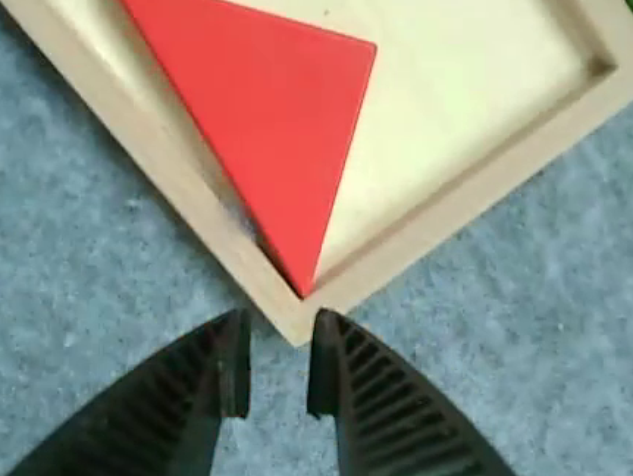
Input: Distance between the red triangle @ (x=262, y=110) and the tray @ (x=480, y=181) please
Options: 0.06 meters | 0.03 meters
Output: 0.06 meters
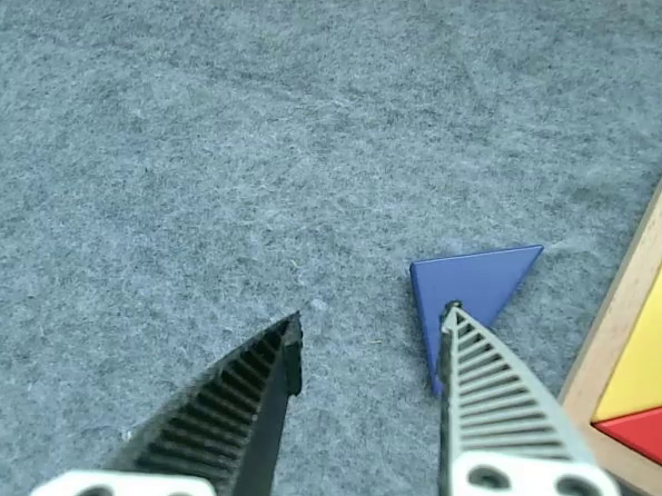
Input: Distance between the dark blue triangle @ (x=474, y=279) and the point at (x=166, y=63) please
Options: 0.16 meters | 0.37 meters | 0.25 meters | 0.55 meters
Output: 0.16 meters
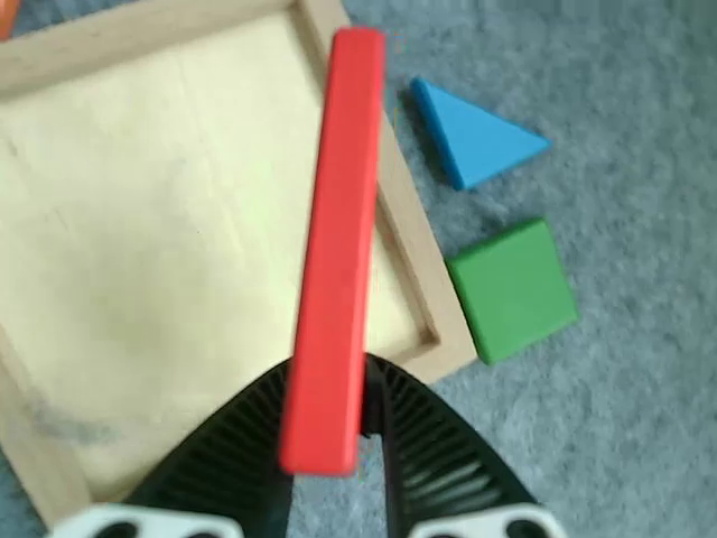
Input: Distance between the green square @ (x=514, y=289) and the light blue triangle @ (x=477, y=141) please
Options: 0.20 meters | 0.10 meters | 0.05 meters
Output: 0.05 meters
